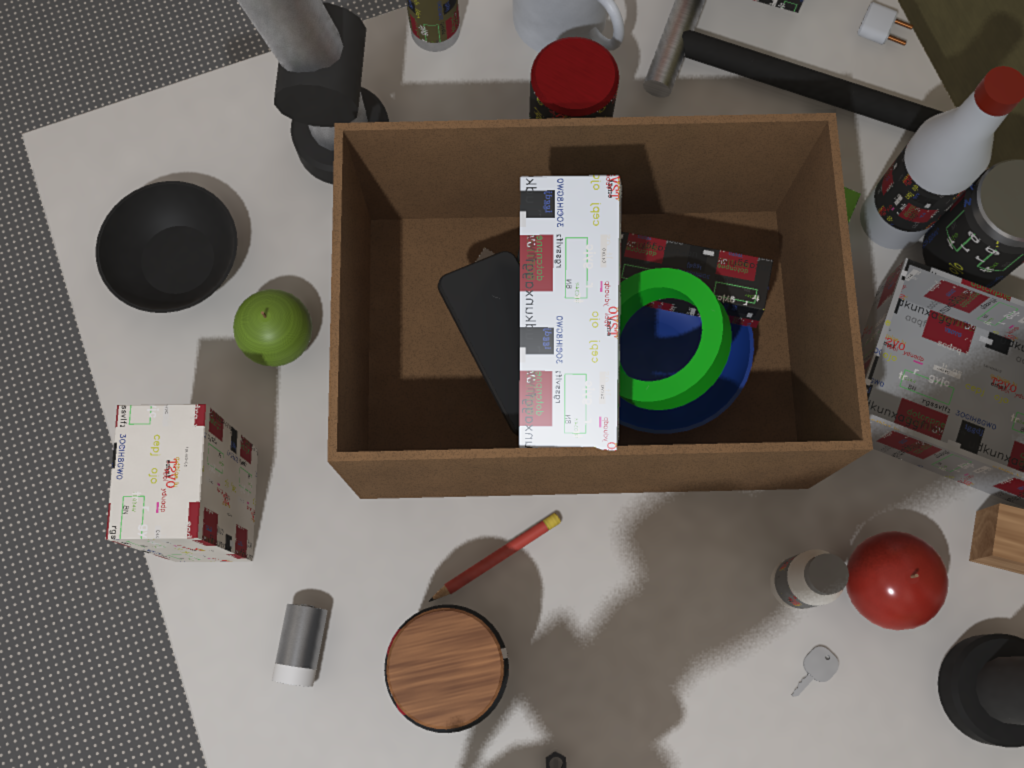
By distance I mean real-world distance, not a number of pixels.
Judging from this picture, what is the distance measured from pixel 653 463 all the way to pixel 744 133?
267mm

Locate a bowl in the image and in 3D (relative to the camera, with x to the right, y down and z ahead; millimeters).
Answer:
[166, 247], at (-310, -122, 968)

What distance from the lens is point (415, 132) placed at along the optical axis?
2.691 ft

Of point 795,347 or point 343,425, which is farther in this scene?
point 795,347

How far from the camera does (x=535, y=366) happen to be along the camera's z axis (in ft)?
2.469

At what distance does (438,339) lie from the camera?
94.7 cm

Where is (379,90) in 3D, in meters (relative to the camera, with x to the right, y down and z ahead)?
(-0.124, -0.276, 1.013)

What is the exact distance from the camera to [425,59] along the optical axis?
1021mm

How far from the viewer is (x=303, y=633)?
854 mm

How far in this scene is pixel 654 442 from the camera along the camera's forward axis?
923 mm

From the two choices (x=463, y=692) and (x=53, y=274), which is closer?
(x=463, y=692)

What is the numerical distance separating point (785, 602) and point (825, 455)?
0.541ft

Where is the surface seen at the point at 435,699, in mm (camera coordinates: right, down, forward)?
(-53, 217, 743)

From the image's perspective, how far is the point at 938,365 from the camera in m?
0.941

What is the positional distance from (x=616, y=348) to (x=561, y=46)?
30.3 centimetres

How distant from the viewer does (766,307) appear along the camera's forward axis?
0.955 m

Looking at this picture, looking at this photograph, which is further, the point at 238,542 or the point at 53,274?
the point at 53,274

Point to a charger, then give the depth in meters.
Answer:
[881,24], 1.014 meters

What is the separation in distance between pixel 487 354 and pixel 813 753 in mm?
411
